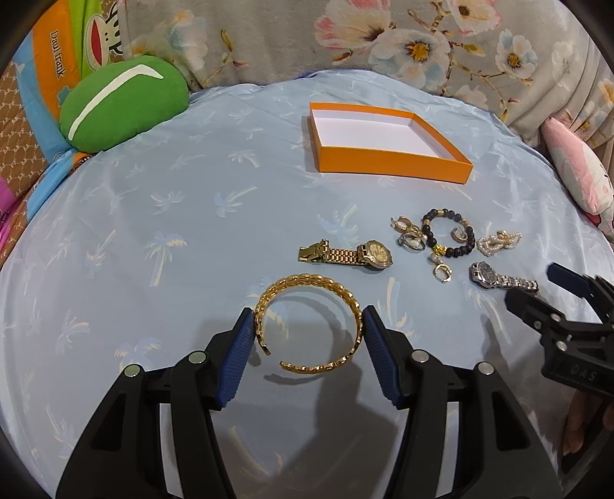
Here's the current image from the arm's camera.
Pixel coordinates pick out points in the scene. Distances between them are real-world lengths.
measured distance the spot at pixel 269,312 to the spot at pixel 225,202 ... 12 cm.
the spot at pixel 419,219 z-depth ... 21 cm.
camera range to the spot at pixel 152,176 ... 25 cm.
